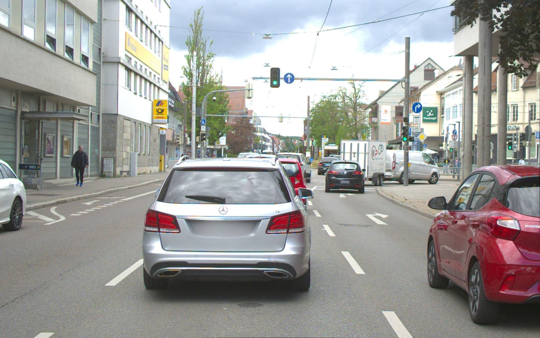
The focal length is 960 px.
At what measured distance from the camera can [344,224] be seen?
21.7 meters

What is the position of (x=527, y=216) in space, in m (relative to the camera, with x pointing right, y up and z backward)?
(2.21, -0.43, -8.21)

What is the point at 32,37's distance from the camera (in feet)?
109

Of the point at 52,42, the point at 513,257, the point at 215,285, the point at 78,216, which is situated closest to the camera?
the point at 513,257

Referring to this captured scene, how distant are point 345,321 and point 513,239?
173 cm

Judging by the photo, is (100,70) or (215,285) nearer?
(215,285)

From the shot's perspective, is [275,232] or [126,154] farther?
[126,154]

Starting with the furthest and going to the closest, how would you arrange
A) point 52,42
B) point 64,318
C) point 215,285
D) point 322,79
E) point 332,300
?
point 322,79 > point 52,42 > point 332,300 > point 215,285 > point 64,318

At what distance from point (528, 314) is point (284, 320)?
2.21 metres

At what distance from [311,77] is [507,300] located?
42.8 meters

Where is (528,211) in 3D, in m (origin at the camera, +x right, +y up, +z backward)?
(2.21, -0.39, -8.18)

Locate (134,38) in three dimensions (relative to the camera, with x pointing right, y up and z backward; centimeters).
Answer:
(-772, 731, -5586)

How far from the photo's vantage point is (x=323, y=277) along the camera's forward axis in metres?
12.0

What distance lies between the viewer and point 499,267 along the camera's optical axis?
8287 millimetres

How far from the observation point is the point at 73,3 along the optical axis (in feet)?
133

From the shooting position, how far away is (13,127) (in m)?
34.8

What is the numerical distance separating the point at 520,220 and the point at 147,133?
5537 cm

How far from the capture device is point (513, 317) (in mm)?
8098

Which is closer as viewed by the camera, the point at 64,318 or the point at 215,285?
the point at 64,318

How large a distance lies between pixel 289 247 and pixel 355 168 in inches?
1283

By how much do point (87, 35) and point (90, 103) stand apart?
12.4 feet

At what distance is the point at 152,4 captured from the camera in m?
62.6

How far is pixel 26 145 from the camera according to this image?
36.4 metres
